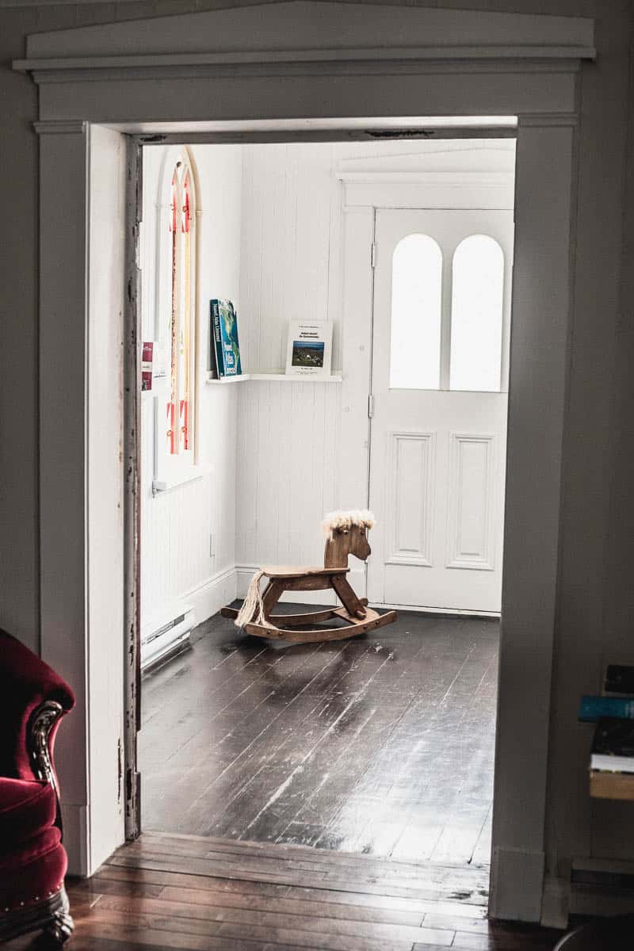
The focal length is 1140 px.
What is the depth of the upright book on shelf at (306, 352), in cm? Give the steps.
Edges: (318, 320), (318, 377)
Physical size ≈ 34.9 cm
Apparent size = 377 − 320 = 57 px
Distance = focal length × physical size ÷ apparent size = 1140 × 34.9 ÷ 57 = 698.0 cm
